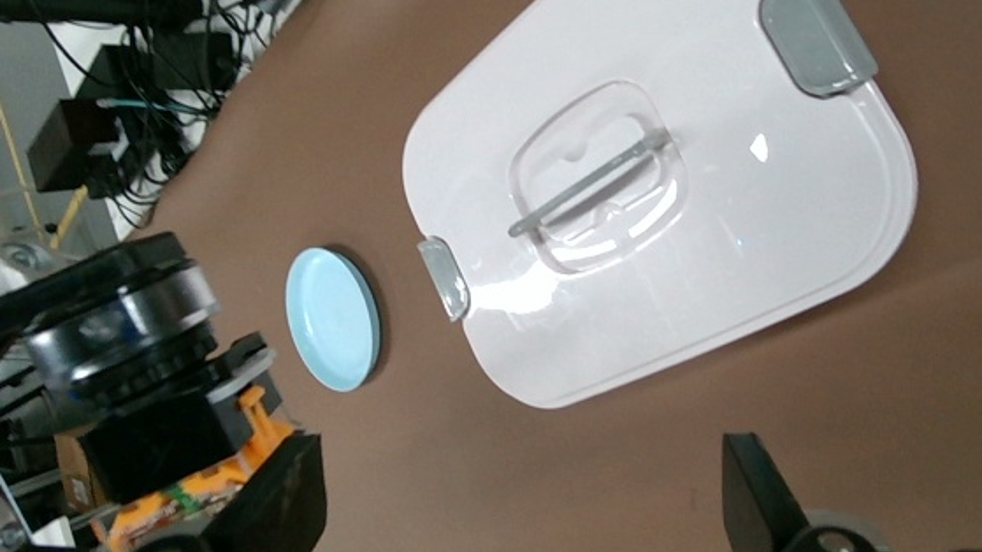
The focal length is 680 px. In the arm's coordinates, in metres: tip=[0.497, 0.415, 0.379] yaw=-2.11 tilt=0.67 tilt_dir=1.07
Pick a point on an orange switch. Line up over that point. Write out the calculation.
Orange switch: at (185, 487)
Going straight down, the gripper lands at: (820, 265)
Gap right in the image ≈ -0.159 m
Gap up in the image ≈ -0.063 m
Image right, in the arm's axes = (cos(yaw), sin(yaw)) = (cos(-2.11), sin(-2.11)) = (-0.513, -0.858)
Image up, in the arm's axes = (-sin(yaw), cos(yaw)) = (0.858, -0.513)
Move = gap right × image right + gap up × image up = -0.159 × (-0.513, -0.858) + (-0.063) × (0.858, -0.513) = (0.028, 0.169) m
New position = tip + move = (0.497, 0.415) + (0.028, 0.169) = (0.525, 0.584) m
Length of the move = √(0.028² + 0.169²) = 0.171 m
Lined up before moving (within 0.02 m)? 0.171 ≥ 0.02, so no
